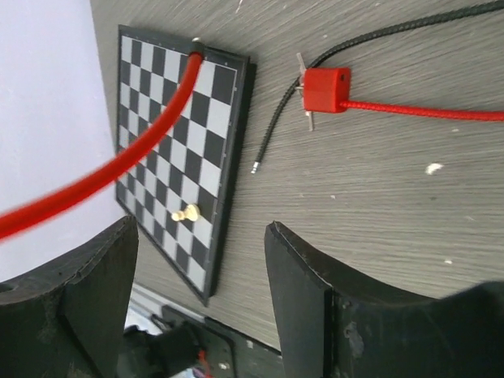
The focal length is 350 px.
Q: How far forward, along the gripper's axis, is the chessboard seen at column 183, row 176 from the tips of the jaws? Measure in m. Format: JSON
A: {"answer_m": 0.22}
